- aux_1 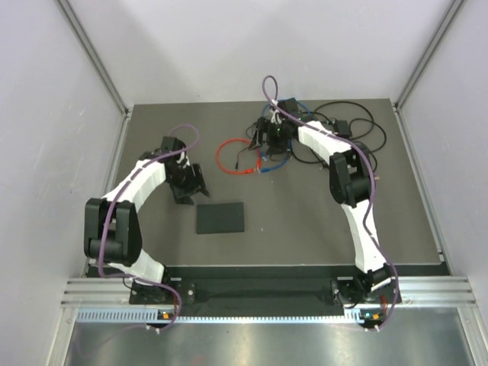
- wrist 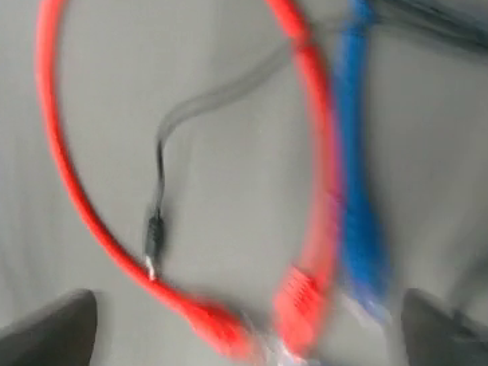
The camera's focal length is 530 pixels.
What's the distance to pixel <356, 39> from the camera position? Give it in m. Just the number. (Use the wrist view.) 0.155
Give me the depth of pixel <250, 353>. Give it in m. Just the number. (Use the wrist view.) 0.223
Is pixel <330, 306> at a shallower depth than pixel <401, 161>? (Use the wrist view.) No.
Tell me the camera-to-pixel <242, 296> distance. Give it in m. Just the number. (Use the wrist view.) 0.217
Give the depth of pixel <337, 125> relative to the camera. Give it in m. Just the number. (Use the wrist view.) 0.165
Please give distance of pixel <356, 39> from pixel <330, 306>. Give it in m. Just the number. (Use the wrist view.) 0.093
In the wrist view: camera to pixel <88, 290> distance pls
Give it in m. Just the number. 0.295
